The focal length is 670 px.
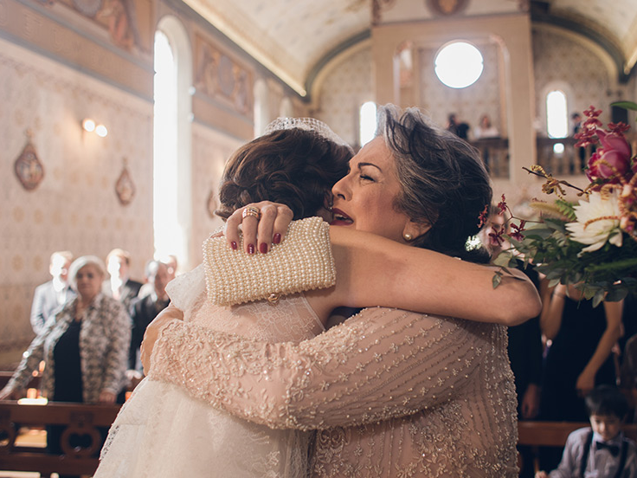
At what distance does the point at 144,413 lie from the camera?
168 centimetres

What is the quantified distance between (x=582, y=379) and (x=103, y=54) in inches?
378

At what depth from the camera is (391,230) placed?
1.83 m

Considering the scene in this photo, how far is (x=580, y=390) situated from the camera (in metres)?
4.50

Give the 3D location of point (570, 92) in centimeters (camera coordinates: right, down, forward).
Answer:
(796, -463, 2048)

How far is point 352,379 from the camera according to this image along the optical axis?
56.7 inches

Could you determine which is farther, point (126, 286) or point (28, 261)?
point (28, 261)

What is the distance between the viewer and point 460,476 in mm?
1594

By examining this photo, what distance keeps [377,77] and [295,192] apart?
1527 centimetres

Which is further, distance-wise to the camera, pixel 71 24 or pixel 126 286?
pixel 71 24

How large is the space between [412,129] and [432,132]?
0.19ft

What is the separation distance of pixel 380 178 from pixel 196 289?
1.87ft

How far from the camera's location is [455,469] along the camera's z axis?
5.23 ft

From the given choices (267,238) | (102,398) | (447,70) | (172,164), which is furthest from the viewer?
(447,70)

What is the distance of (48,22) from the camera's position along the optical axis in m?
9.96

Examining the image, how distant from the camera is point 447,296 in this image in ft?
4.83

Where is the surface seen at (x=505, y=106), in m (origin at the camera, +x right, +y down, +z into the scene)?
(5.74, -4.07, 20.00)

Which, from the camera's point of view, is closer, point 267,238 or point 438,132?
point 267,238

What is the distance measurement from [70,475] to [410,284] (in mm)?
4233

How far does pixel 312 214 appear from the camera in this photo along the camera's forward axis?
2.00 m

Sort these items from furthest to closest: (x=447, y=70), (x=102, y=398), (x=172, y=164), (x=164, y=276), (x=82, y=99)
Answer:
(x=447, y=70) → (x=172, y=164) → (x=82, y=99) → (x=164, y=276) → (x=102, y=398)

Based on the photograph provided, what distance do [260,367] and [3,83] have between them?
354 inches

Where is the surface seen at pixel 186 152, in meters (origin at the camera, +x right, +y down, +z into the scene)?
(-2.79, -1.83, 14.25)
